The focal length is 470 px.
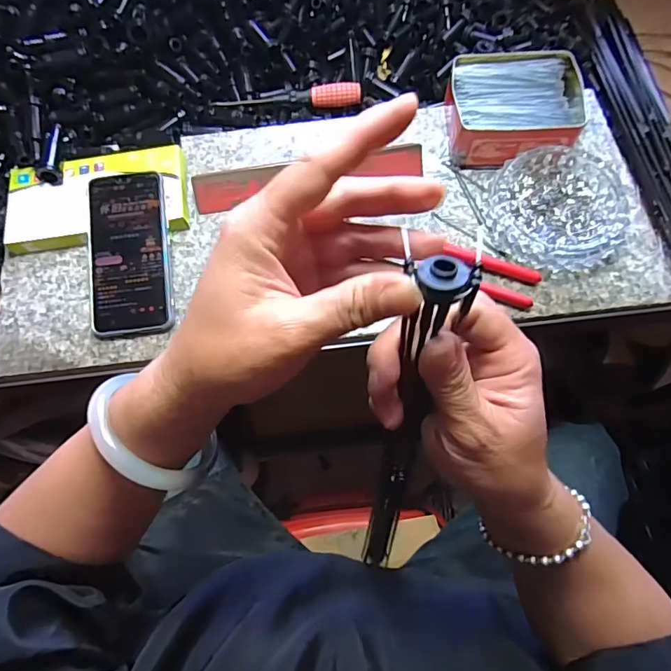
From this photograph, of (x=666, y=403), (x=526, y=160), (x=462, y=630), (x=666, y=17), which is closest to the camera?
(x=462, y=630)

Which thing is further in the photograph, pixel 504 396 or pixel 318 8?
pixel 318 8

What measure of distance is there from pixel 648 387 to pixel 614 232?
2.674 ft

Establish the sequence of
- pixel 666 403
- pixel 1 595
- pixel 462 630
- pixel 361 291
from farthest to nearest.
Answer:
pixel 666 403, pixel 462 630, pixel 1 595, pixel 361 291

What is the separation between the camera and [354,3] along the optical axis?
22.42 inches

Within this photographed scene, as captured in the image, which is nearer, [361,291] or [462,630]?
[361,291]

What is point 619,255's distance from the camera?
17.95 inches

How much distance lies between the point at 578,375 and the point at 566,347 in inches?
2.87

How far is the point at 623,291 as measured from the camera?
442 millimetres

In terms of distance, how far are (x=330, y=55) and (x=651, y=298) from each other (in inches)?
17.25

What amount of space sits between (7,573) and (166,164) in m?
0.391

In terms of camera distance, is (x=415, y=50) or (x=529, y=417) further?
(x=415, y=50)

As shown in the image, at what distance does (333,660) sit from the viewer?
26.9cm

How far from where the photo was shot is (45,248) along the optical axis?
0.468 m

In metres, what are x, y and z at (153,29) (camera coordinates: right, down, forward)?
(-0.204, -0.342, 0.522)

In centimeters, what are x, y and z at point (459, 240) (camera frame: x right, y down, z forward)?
(12.0, -9.3, 46.4)

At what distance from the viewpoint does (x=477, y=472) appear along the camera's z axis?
21.2 cm

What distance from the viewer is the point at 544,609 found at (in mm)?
293

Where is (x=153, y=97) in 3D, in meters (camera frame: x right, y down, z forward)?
(-0.210, -0.274, 0.536)

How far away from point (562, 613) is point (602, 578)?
3.5 centimetres

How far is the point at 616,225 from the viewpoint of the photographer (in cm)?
43.7

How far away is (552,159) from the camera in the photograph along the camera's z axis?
47.4 centimetres

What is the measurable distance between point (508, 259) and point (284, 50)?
350mm
